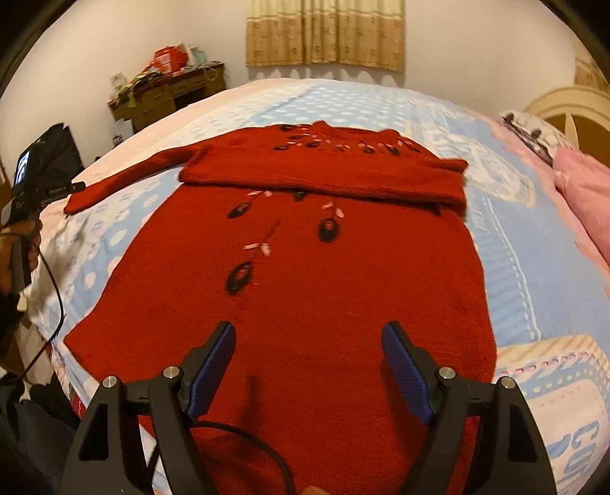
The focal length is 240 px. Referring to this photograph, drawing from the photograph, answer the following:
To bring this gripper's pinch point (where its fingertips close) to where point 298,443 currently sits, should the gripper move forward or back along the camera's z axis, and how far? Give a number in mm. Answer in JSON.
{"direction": "back", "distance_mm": 27}

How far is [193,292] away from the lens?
0.586ft

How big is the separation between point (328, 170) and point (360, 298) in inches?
6.76

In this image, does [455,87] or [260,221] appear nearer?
[260,221]

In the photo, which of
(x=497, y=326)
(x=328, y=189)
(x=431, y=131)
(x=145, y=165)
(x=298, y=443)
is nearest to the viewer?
(x=298, y=443)

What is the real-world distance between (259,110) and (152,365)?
65.0cm

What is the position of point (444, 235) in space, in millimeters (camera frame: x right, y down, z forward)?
(130, -25, 193)

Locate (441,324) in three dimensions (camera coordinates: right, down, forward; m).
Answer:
(0.091, 0.043, 0.136)

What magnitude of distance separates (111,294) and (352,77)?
238.5cm

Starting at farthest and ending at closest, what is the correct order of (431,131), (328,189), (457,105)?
(457,105), (431,131), (328,189)

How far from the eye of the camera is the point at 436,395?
0.061m

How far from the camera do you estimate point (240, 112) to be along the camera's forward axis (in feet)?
1.864

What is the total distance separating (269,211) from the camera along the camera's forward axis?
23.6 cm

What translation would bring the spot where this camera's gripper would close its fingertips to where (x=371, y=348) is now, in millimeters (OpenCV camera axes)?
(40, 18, 8)

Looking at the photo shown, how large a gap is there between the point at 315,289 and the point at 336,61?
2.298m

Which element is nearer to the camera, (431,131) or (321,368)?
(321,368)

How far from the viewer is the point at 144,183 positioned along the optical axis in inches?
12.78

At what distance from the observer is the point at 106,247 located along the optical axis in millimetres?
233

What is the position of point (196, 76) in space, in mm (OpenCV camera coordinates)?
(-1072, -1803, 1539)

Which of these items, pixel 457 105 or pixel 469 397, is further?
pixel 457 105

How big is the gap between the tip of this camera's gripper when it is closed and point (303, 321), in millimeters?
28

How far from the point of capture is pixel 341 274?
0.179 m

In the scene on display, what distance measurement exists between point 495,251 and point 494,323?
8.9cm

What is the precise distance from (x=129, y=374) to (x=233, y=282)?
12.2 cm

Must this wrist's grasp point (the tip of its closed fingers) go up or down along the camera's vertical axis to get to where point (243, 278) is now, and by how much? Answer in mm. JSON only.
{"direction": "up", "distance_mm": 23}

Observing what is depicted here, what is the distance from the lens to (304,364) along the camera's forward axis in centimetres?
13.6

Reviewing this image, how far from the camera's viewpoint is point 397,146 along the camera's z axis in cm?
34.7
